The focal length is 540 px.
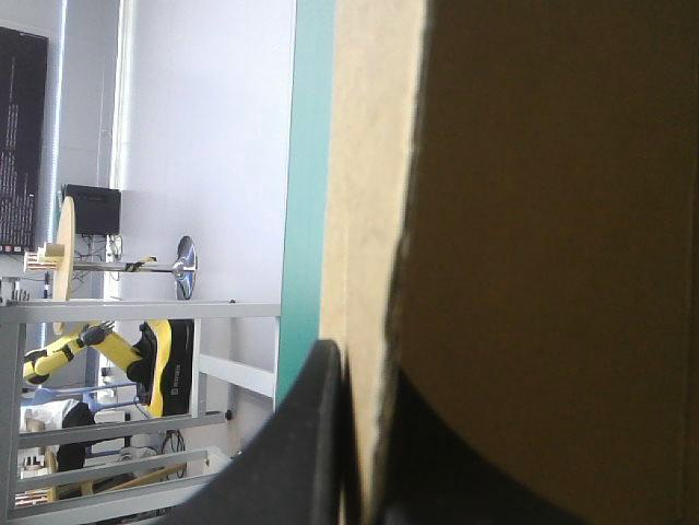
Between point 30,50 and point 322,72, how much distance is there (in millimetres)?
4347

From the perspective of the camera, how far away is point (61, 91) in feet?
13.22

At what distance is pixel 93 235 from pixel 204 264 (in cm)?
170.0

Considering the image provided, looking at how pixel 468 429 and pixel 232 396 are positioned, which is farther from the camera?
pixel 232 396

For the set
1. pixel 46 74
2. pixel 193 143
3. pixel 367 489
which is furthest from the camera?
pixel 46 74

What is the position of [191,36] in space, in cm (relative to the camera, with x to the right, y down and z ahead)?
(-88.7, -115.1, 314.5)

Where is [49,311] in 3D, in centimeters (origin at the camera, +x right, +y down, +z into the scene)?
(-73.9, 18.9, 136.6)

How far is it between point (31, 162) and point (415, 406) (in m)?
4.50

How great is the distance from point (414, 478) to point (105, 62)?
4747 millimetres

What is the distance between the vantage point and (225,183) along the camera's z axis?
257.0 centimetres

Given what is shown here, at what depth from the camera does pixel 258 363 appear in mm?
2156

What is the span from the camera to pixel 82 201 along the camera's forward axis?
12.920 feet

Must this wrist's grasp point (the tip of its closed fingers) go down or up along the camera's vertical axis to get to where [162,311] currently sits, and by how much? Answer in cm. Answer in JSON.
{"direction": "down", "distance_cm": 19.8}

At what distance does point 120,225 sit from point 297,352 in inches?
155.09

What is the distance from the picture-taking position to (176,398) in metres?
2.42

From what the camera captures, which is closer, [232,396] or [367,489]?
[367,489]

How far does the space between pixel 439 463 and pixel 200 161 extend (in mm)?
2926

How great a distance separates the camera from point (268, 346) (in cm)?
212.5

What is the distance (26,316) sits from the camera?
1.33 m

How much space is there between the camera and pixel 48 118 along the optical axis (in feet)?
13.05

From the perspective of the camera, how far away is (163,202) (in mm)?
3321

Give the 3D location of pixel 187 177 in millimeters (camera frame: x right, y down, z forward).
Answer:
(-878, -322, 3011)

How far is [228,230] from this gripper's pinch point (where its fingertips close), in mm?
2444

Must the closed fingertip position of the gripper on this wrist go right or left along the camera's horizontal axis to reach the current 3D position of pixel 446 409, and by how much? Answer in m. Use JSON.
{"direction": "right", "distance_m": 0.025}

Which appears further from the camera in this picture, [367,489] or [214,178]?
[214,178]

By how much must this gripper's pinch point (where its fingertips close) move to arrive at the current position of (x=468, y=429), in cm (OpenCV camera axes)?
(3.2, 2.1, 2.7)

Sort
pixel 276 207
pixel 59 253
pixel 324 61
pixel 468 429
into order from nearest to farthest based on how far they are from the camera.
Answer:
pixel 468 429
pixel 324 61
pixel 276 207
pixel 59 253
